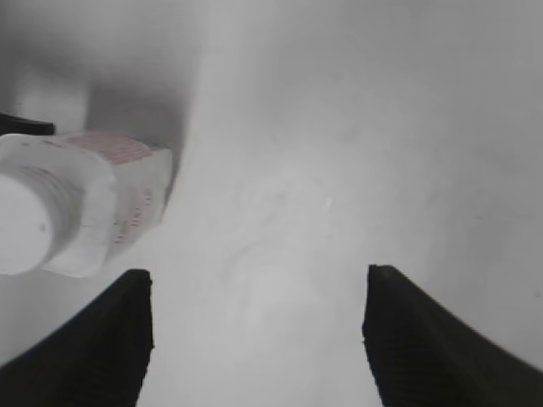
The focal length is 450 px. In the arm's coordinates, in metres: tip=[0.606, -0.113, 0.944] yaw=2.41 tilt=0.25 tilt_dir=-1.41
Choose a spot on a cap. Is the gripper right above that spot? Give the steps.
Cap: at (6, 220)
Where the gripper would land: (304, 180)
Offset right in the image ≈ -0.098 m
Offset up in the image ≈ 0.006 m, ignoring height (the point only appears below the landing spot because of the viewpoint)
Image right, in the arm's axes = (cos(yaw), sin(yaw)) = (cos(2.41), sin(2.41)) = (-0.744, 0.668)
Image up, in the arm's axes = (-sin(yaw), cos(yaw)) = (-0.668, -0.744)
Move = offset right × image right + offset up × image up = -0.098 × (-0.744, 0.668) + 0.006 × (-0.668, -0.744) = (0.069, -0.070) m
New position = tip + move = (0.606, -0.113) + (0.069, -0.070) = (0.675, -0.183) m
Length of the move = √(0.069² + (-0.070)²) = 0.098 m
Lined up (within 0.02 m)? 0.098 ≥ 0.02, so no
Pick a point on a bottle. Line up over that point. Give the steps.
Bottle: at (104, 218)
Where the gripper would land: (304, 180)
Offset right in the image ≈ -0.077 m
Offset up in the image ≈ -0.001 m
Image right, in the arm's axes = (cos(yaw), sin(yaw)) = (cos(2.41), sin(2.41)) = (-0.744, 0.668)
Image up, in the arm's axes = (-sin(yaw), cos(yaw)) = (-0.668, -0.744)
Move = offset right × image right + offset up × image up = -0.077 × (-0.744, 0.668) + (-0.001) × (-0.668, -0.744) = (0.058, -0.051) m
New position = tip + move = (0.606, -0.113) + (0.058, -0.051) = (0.664, -0.164) m
Length of the move = √(0.058² + (-0.051)²) = 0.077 m
Lined up before the move (within 0.02 m)? 0.077 ≥ 0.02, so no
